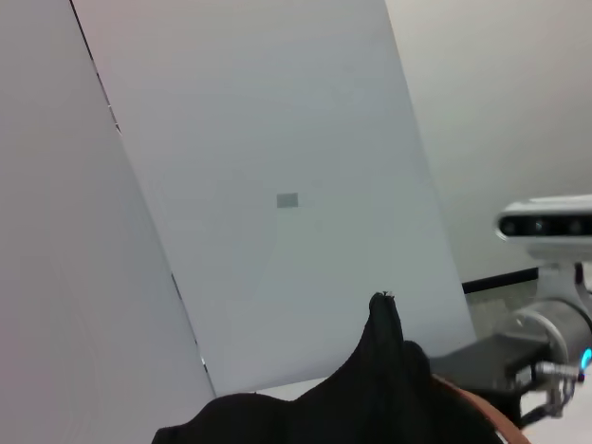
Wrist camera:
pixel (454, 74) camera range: 89.5 inches
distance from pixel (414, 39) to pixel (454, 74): 8.2 inches
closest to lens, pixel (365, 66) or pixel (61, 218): pixel (61, 218)
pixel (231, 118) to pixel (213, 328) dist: 12.4 inches
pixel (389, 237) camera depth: 31.9 inches
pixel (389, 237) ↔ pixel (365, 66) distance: 9.2 inches
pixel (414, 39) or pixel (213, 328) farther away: pixel (414, 39)
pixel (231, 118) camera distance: 31.7 inches
